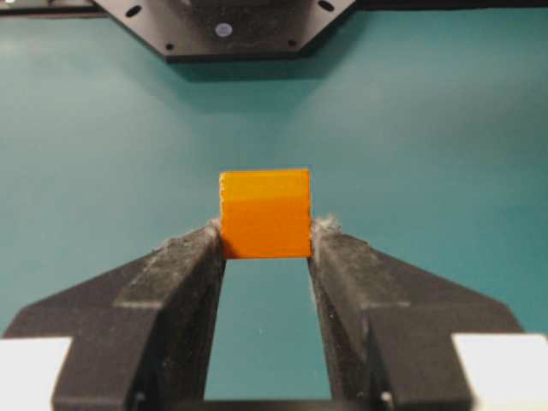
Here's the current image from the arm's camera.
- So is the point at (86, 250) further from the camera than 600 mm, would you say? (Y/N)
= N
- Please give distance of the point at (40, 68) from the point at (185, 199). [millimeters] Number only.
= 124
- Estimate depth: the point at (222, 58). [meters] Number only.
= 0.313
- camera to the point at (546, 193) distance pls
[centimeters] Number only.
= 28.8
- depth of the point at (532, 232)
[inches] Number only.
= 11.0
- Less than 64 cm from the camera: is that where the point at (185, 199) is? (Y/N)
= Y
